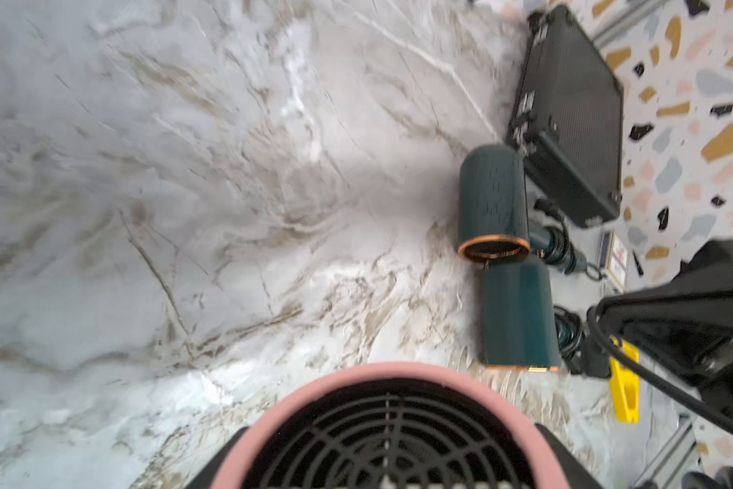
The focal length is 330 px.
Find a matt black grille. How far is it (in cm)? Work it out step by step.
Location: (394, 460)
Edges: (255, 459), (526, 459)
Apparent size = 526 - 255 = 271 px
Real size ~ 6.0 cm
Distance = focal length * real size / apparent size = 330 * 6.0 / 271 = 7.3 cm
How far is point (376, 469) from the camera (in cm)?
7.3
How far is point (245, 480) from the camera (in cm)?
6.9
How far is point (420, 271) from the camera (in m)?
0.349
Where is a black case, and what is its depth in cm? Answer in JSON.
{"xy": [565, 124], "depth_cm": 46.0}
